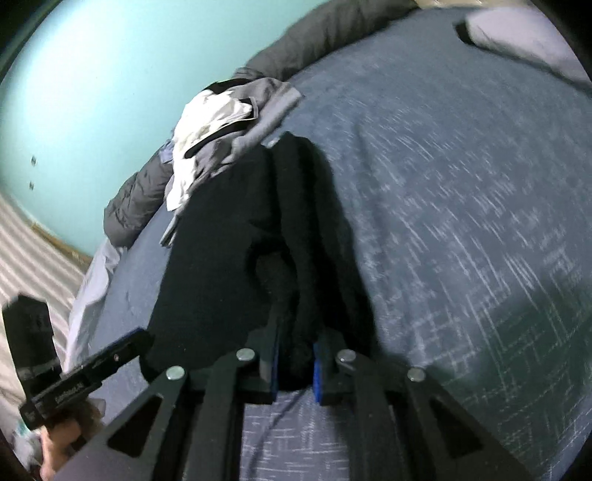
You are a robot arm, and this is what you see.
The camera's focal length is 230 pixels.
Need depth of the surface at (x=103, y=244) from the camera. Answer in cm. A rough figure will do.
107 centimetres
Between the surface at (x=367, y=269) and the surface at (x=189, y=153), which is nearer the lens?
the surface at (x=367, y=269)
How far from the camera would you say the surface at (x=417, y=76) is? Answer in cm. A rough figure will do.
19 centimetres
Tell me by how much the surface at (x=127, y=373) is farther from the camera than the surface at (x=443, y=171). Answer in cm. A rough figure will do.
18 centimetres
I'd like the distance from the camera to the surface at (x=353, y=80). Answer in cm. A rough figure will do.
30 centimetres
